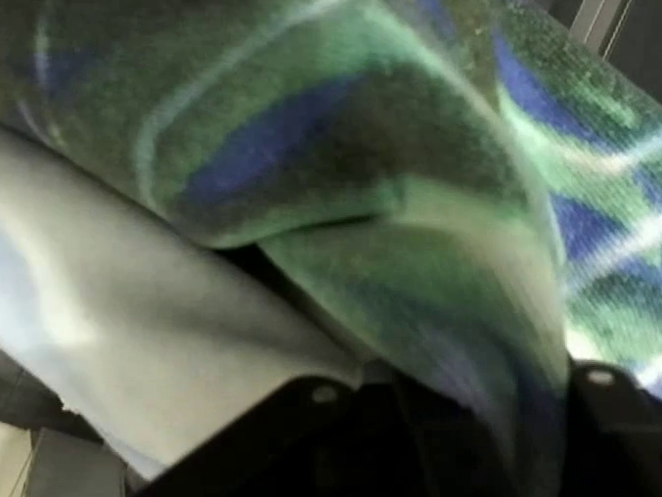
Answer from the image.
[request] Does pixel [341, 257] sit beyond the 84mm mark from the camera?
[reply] yes
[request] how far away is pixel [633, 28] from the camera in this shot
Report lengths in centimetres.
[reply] Looks like 148.5cm.
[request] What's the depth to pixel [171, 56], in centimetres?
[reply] About 15.4cm.
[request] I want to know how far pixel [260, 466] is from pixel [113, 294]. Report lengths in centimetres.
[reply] That's roughly 7.0cm.
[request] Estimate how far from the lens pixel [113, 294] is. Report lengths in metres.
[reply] I'd estimate 0.156m.
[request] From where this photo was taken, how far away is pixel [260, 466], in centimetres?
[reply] I'd say 10.0cm.
